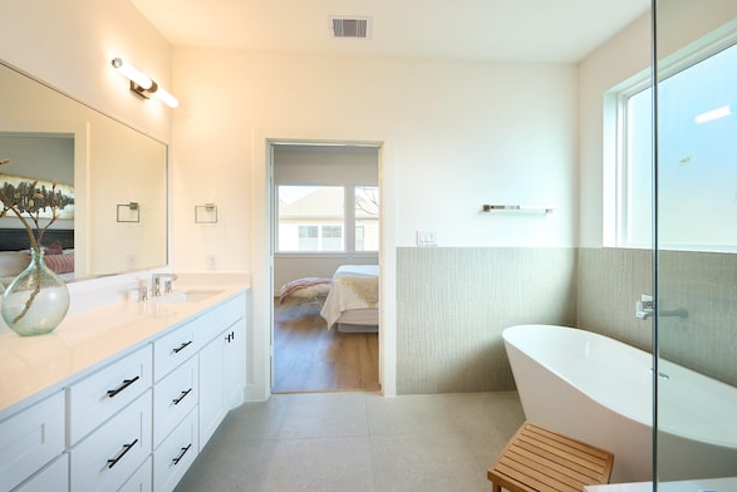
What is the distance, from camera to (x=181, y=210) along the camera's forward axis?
218 cm

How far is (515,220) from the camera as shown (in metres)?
2.28

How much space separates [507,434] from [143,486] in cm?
189

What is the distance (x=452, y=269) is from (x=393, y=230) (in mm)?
560

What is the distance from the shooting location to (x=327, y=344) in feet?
10.9

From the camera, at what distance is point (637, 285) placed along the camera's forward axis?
1871mm

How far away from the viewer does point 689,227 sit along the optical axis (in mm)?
1271

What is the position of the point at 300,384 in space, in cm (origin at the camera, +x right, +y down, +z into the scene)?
(-55, 114, 245)

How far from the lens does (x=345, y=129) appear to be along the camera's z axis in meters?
2.16

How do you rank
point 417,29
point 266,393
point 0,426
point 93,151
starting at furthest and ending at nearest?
point 266,393
point 417,29
point 93,151
point 0,426

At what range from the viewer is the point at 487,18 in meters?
1.78

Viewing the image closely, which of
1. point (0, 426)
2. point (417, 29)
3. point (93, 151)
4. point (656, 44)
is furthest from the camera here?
point (417, 29)

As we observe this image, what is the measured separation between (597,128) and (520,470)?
2.33 m

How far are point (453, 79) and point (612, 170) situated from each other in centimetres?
138

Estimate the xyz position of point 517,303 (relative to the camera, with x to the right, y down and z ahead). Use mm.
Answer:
(1208, 453, 2295)

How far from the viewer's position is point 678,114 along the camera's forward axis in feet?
3.90

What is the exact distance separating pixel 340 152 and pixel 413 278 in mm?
3983

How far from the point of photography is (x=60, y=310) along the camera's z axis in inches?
47.4

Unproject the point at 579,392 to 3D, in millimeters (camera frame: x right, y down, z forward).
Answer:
(995, 683, 1346)

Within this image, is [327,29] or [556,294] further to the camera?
[556,294]

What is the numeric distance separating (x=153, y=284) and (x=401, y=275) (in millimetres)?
1637

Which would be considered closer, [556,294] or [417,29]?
[417,29]
